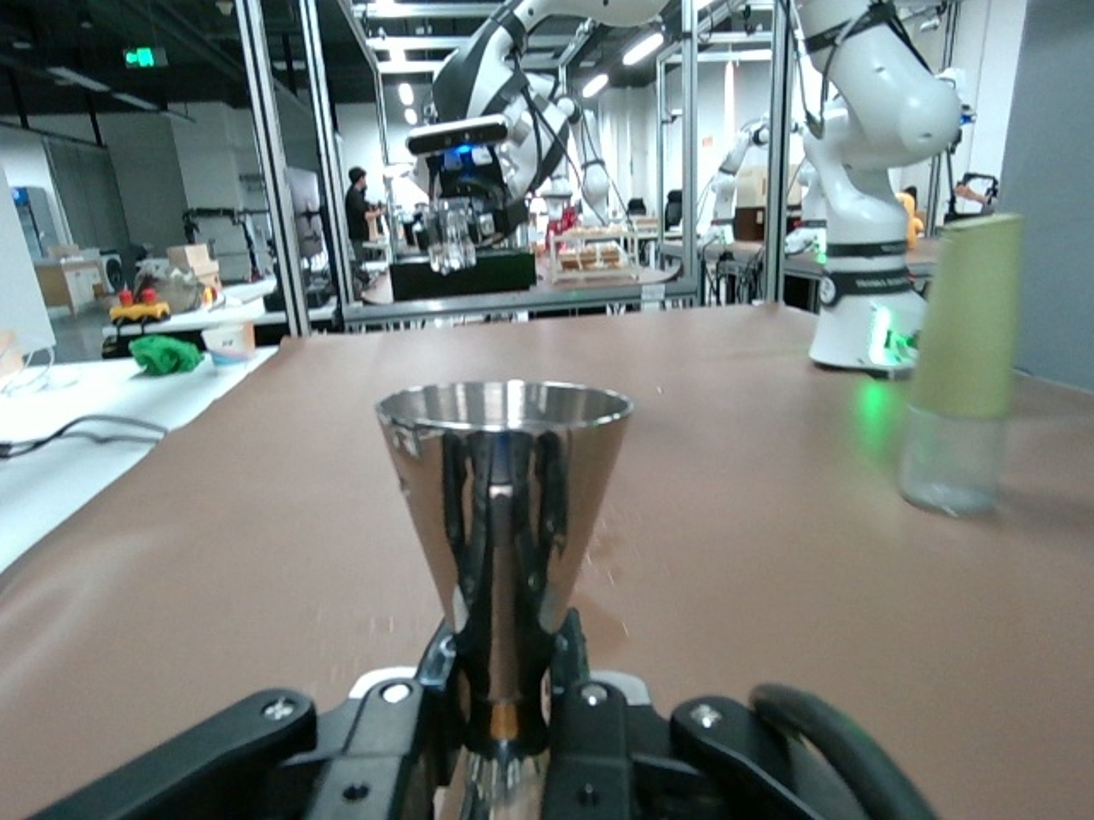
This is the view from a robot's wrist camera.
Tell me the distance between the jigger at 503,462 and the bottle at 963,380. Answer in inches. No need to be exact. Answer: ~21 in
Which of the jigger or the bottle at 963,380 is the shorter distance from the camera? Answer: The jigger
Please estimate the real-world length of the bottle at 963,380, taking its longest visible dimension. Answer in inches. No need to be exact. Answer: ~9 in
